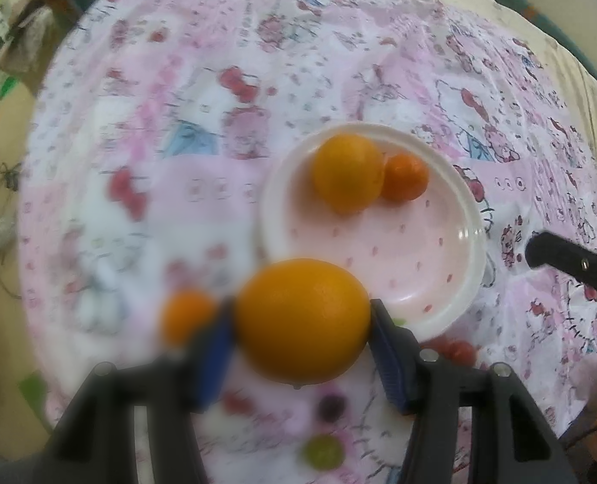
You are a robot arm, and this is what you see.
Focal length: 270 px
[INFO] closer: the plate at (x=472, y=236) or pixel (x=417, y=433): pixel (x=417, y=433)
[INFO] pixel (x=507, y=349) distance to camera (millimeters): 187
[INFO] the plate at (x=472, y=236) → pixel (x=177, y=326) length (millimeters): 251
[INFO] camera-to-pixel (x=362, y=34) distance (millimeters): 301
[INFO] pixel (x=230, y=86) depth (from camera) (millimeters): 234
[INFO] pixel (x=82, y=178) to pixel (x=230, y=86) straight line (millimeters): 173
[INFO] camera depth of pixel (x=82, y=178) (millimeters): 170
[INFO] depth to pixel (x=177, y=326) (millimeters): 149
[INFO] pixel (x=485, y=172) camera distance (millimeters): 245
